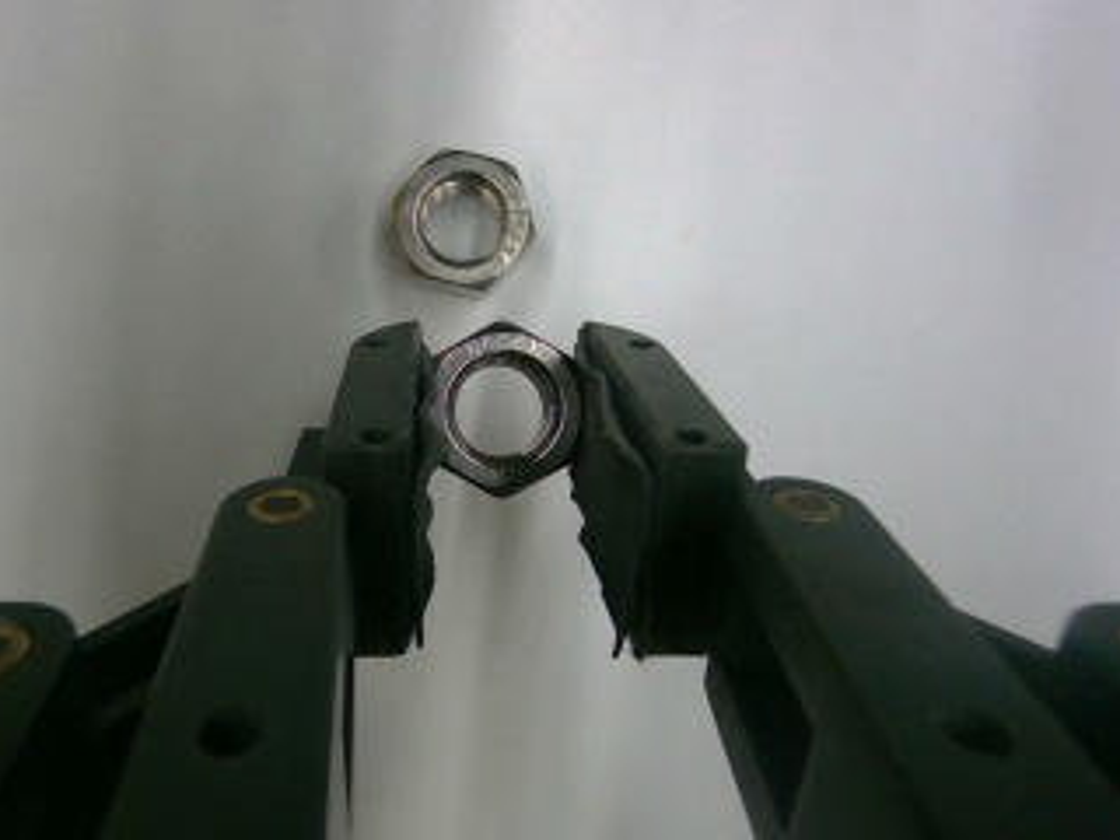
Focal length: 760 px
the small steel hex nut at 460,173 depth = 12.1 centimeters
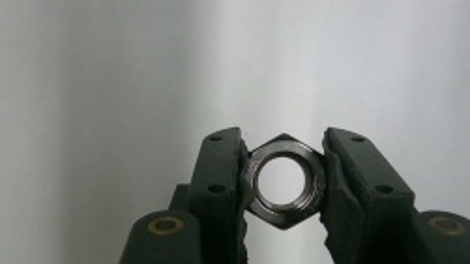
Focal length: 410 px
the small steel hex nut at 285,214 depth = 9.6 centimeters
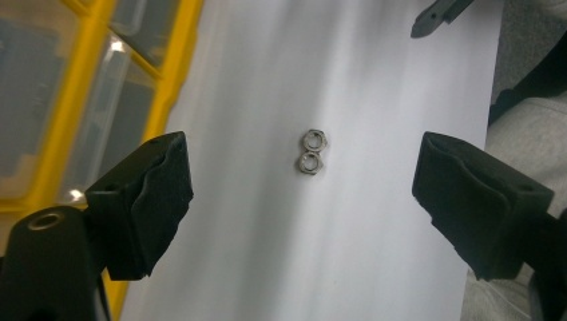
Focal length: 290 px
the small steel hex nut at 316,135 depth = 27.6 centimeters
